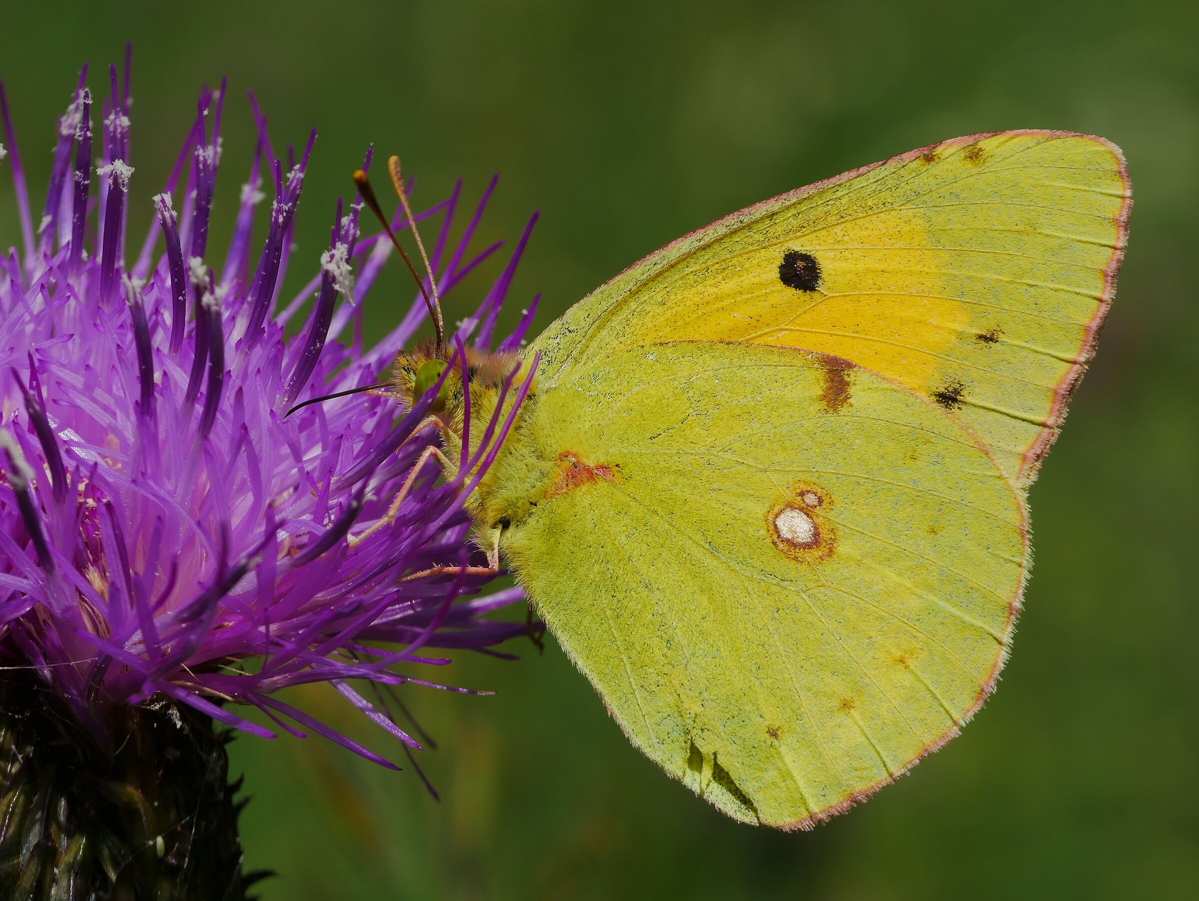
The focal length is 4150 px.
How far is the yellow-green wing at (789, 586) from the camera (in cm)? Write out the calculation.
Endpoints: (501, 551), (1026, 551)
Actual size ≈ 2.1 cm
Apparent size = 1026 − 501 = 525 px
Depth = focal length × actual size ÷ apparent size = 4150 × 2.1 ÷ 525 = 16.6 cm
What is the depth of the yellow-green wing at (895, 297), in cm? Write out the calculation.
Endpoints: (548, 327), (1058, 433)
Actual size ≈ 2.1 cm
Apparent size = √((1058 − 548)² + (433 − 327)²) = 521 px
Depth = focal length × actual size ÷ apparent size = 4150 × 2.1 ÷ 521 = 16.7 cm
